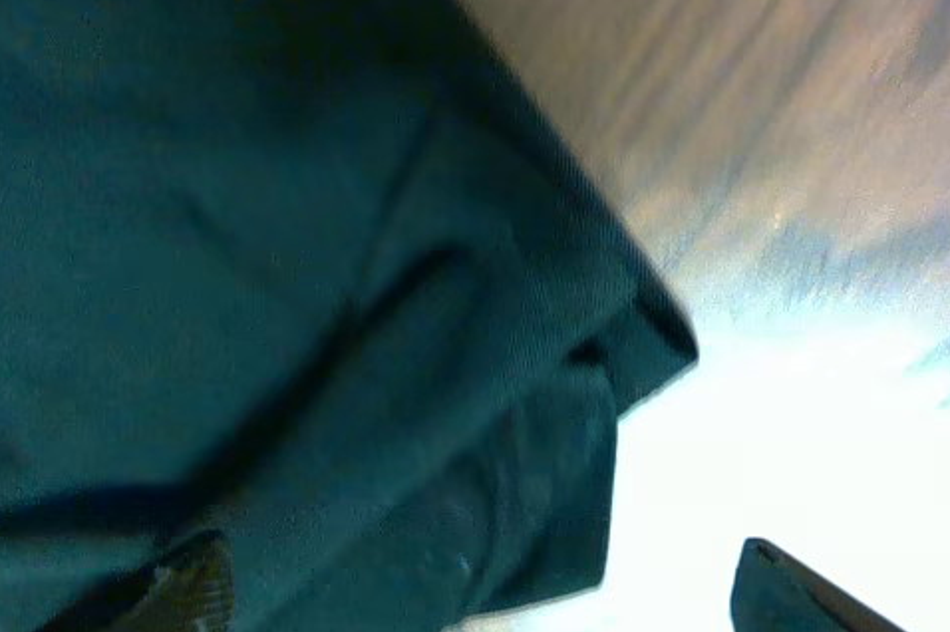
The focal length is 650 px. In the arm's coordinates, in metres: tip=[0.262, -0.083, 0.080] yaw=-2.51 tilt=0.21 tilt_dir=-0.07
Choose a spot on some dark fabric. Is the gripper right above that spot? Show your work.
Dark fabric: at (261, 303)
Going straight down, the gripper lands at: (537, 380)
Gap right in the picture ~ -0.083 m
Gap up in the picture ~ 0.019 m
Picture right, in the arm's axes = (cos(yaw), sin(yaw)) = (cos(-2.51), sin(-2.51)) = (-0.807, -0.590)
Picture up, in the arm's axes = (-sin(yaw), cos(yaw)) = (0.590, -0.807)
Move = gap right * picture right + gap up * picture up = -0.083 * (-0.807, -0.590) + 0.019 * (0.590, -0.807) = (0.078, 0.034) m
Target = tip + move = (0.262, -0.083) + (0.078, 0.034) = (0.340, -0.049) m
Distance to move = sqrt(0.078**2 + 0.034**2) = 0.085 m
Lined up (within 0.02 m)? 0.085 >= 0.02, so no
